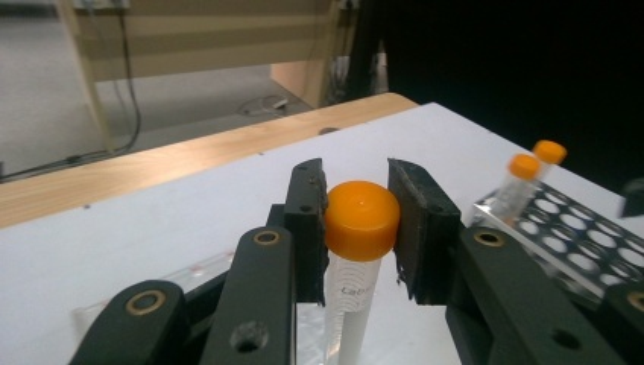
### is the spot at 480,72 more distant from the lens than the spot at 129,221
Yep.

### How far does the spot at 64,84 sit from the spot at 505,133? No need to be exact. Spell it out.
Two hundred forty-one centimetres.

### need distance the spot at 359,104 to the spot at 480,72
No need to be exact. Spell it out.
Seventy-four centimetres.

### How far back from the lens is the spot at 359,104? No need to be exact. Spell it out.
Sixty-six centimetres.

